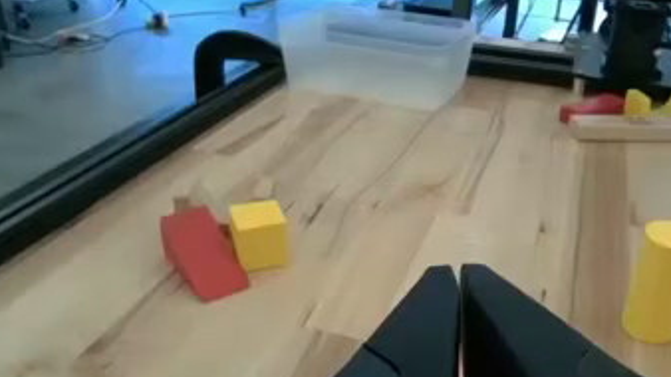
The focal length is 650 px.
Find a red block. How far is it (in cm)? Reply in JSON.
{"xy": [195, 243], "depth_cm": 37.9}
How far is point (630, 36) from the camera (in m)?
0.682
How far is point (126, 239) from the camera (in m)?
0.409
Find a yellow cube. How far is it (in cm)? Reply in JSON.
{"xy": [257, 219], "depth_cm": 38.2}
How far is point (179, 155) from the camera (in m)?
0.521
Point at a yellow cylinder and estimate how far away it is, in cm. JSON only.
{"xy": [662, 284], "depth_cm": 32.7}
